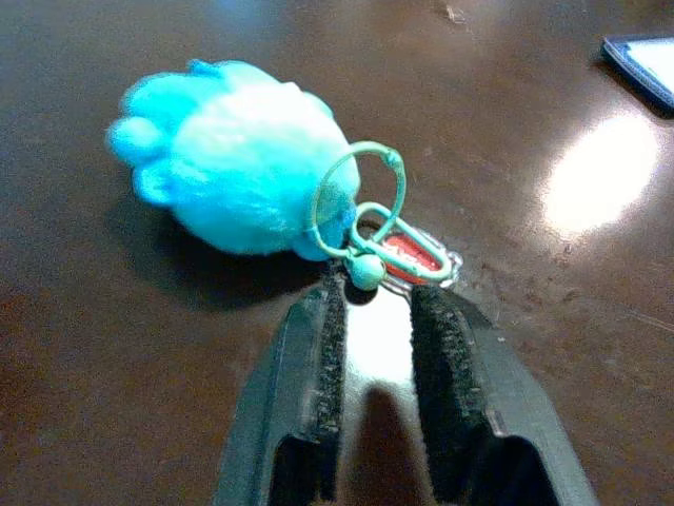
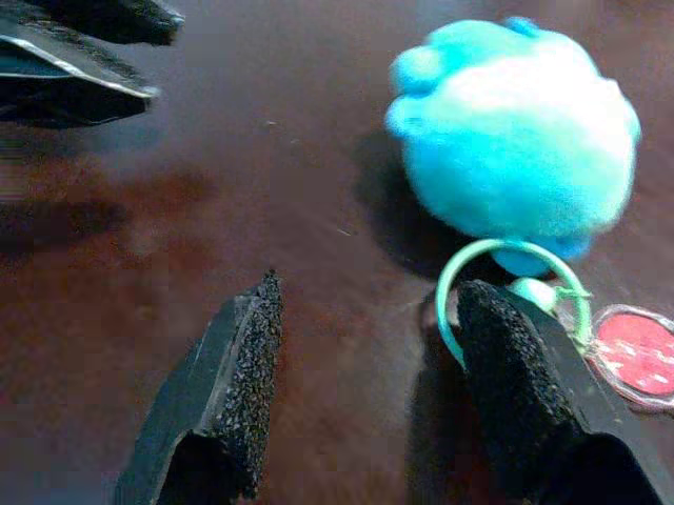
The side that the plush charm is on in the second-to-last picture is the left.
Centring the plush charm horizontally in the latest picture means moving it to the left.
